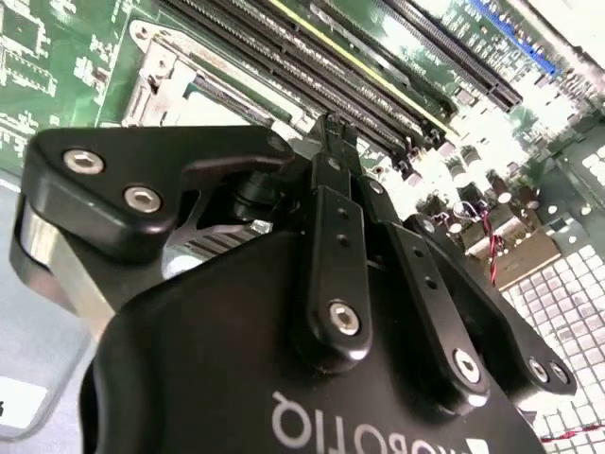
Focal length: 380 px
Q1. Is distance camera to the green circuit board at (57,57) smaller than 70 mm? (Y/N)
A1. N

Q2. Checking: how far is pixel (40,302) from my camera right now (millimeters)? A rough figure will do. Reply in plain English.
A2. The camera sees pixel (40,302) at a depth of 184 mm.

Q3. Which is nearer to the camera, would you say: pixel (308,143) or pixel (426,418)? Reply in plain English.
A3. Of pixel (308,143) and pixel (426,418), the camera is closer to pixel (426,418).

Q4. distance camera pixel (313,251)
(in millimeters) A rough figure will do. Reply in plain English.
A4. Along the camera's viewing axis, pixel (313,251) is 83 mm out.

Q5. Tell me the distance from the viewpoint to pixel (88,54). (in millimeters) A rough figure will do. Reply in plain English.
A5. The estimated depth of pixel (88,54) from the camera is 164 mm.

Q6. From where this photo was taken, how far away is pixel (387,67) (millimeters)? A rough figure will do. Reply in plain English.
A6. The distance between the camera and pixel (387,67) comes out to 158 mm.

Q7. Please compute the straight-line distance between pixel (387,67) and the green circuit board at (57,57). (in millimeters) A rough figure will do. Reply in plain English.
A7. Taking depth into account, pixel (387,67) and the green circuit board at (57,57) are 146 mm apart.

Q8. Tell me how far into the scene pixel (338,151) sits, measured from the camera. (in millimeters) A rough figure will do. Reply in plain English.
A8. From the look of it, pixel (338,151) is 142 mm from the camera.

